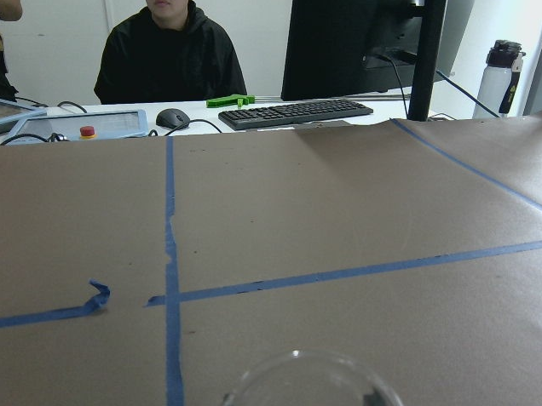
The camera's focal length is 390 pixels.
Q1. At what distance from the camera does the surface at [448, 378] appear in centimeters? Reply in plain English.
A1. 23.8 cm from the camera.

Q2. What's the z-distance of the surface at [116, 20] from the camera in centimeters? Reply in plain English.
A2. Depth: 219.7 cm.

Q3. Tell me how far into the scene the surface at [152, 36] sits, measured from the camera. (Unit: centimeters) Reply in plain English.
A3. It's roughly 144.4 cm from the lens.

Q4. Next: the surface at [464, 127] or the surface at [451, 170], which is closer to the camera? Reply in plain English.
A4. The surface at [451, 170] is closer to the camera.

